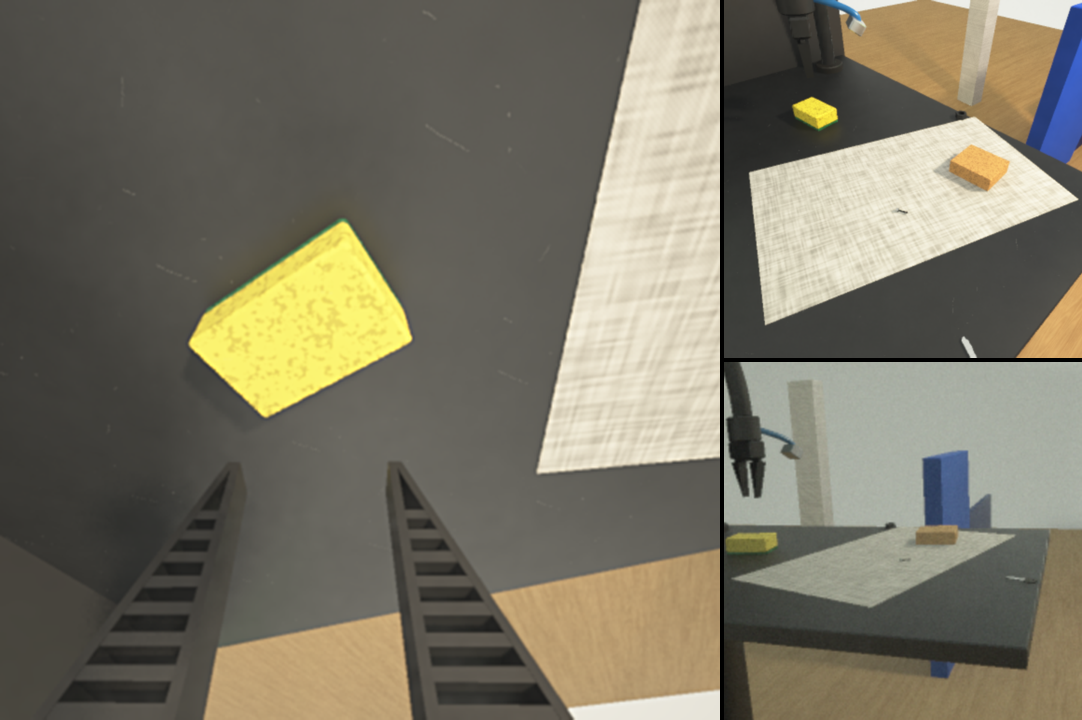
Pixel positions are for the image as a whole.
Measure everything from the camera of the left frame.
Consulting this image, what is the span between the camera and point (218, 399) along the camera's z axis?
0.27m

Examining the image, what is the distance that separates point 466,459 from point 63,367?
291 mm

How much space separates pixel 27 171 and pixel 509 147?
0.23 meters

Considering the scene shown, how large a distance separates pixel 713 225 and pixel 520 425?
15.3 cm

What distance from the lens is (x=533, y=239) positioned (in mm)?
219

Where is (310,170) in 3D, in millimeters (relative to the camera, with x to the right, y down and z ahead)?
(-24, -90, 191)

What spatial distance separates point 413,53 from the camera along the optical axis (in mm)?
169

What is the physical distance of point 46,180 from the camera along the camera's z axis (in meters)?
0.18

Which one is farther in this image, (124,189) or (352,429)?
(352,429)

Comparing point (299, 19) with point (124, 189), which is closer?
point (299, 19)

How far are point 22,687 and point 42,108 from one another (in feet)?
1.49

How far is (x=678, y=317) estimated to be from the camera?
25.2 cm

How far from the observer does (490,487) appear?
1.116ft

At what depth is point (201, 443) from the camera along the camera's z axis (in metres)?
0.29

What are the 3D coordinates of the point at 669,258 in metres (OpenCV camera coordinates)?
(0.164, -0.053, 0.230)

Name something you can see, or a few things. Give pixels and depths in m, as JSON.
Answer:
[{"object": "sponge", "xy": [304, 321], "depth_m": 0.196}]

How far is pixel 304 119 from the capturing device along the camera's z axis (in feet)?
0.59
